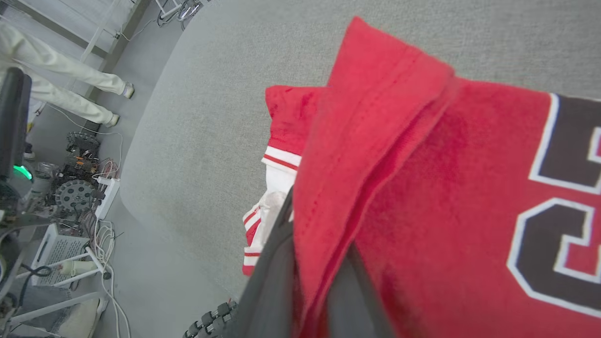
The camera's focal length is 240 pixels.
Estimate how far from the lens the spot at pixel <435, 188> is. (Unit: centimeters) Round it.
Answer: It's roughly 14 centimeters from the lens.
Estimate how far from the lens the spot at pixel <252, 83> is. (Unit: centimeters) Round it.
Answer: It's roughly 31 centimeters from the lens.
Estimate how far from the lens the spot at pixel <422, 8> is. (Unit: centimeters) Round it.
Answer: It's roughly 20 centimeters from the lens.
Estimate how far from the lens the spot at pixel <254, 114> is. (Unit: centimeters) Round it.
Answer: It's roughly 29 centimeters from the lens.
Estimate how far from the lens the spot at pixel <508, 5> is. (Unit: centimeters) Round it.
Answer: It's roughly 17 centimeters from the lens.
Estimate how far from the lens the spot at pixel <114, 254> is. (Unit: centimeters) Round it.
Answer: It's roughly 153 centimeters from the lens.
